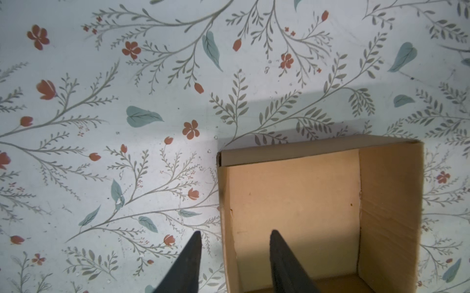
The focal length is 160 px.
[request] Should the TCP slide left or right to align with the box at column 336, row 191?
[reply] Right, that's it.
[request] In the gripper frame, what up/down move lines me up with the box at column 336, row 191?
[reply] You'd move 31 mm down.
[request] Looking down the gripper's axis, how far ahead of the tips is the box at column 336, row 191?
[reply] The box at column 336, row 191: 72 mm.
